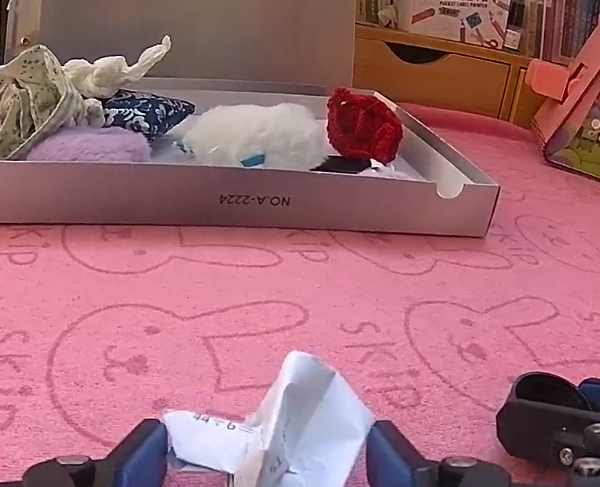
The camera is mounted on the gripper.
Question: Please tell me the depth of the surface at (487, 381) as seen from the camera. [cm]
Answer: 22.4 centimeters

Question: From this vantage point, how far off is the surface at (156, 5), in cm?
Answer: 48.9 centimeters

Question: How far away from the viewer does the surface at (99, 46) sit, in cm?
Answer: 48.0 centimeters

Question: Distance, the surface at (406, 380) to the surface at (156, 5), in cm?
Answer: 41.8 centimeters

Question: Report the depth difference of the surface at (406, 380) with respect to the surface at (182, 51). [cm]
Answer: -28.7 centimeters

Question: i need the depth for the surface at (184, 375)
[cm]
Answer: 20.1 centimeters

